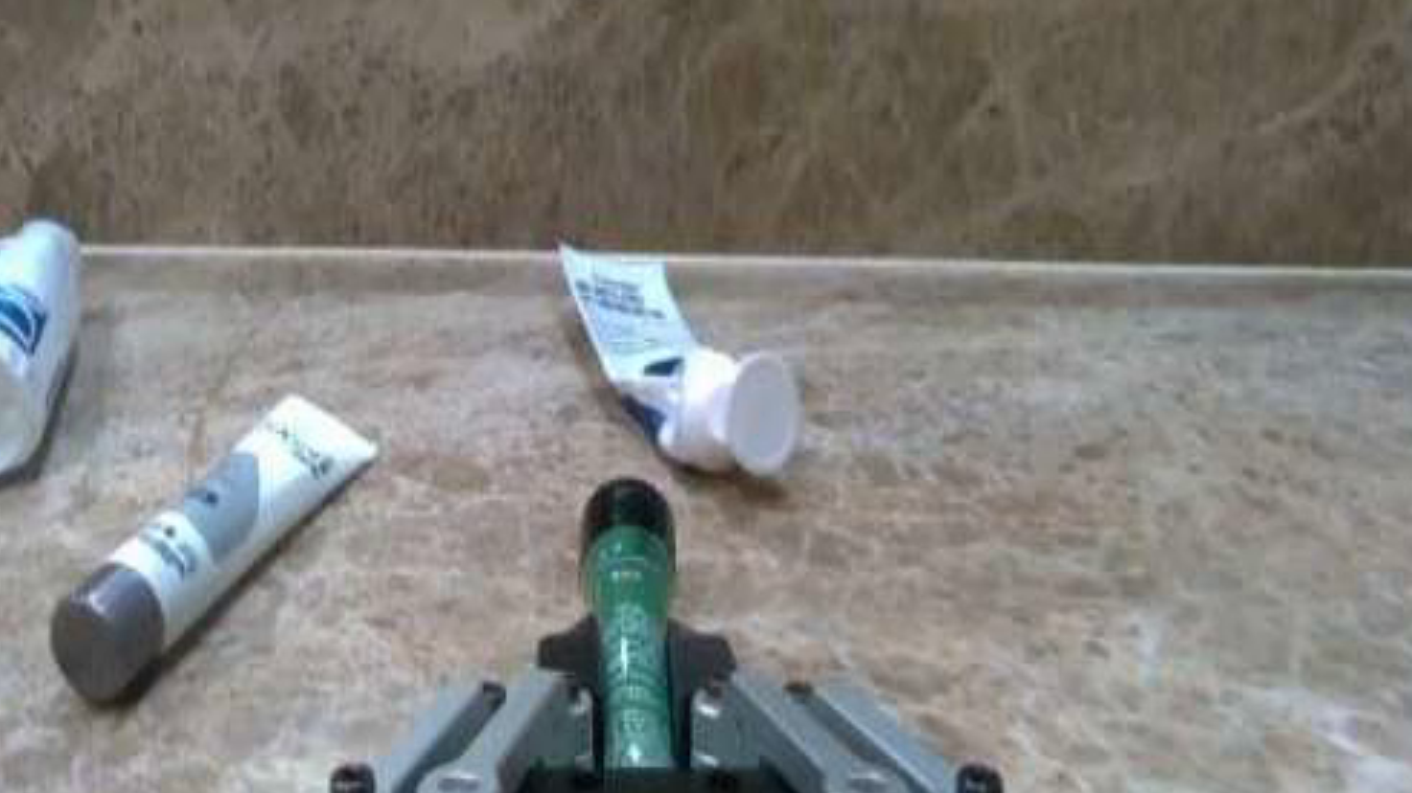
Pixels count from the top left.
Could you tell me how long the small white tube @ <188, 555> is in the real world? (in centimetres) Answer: It comes to about 10.9cm.
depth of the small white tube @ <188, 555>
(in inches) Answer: I'd estimate 9.2in.
